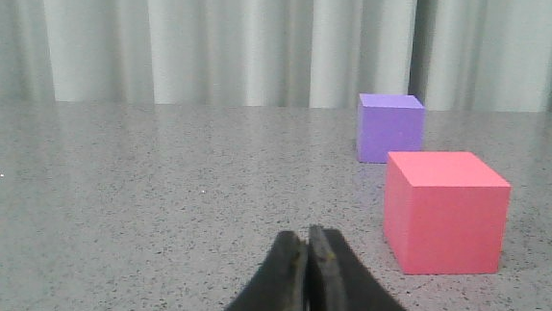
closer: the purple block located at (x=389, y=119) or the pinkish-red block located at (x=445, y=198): the pinkish-red block
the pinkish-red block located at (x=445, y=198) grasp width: 0.081 m
